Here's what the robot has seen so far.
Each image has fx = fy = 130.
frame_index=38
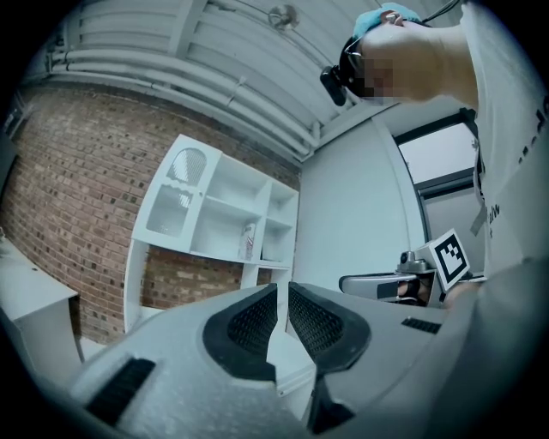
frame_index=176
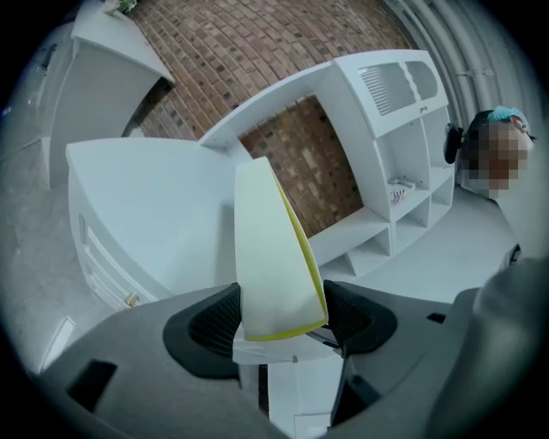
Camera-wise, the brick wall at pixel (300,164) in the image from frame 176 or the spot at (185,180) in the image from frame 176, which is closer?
spot at (185,180) in the image from frame 176
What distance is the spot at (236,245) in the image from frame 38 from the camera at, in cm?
96.3
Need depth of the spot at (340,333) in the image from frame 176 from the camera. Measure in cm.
6.1
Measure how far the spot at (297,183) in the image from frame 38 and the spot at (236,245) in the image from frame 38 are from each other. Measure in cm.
109.9
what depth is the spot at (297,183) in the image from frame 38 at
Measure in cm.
162.5
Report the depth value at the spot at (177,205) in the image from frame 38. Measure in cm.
56.9
